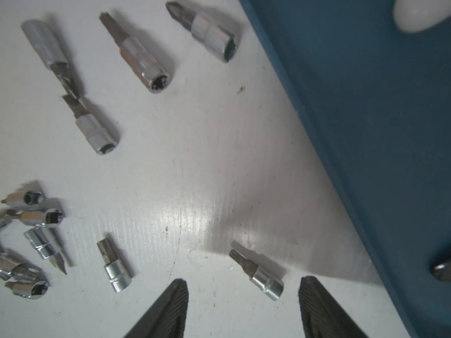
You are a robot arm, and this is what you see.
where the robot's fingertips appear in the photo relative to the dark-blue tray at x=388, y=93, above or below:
below
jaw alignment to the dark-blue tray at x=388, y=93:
6.1 cm to the right, 8.1 cm up
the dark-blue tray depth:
7.7 cm
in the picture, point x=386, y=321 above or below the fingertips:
below
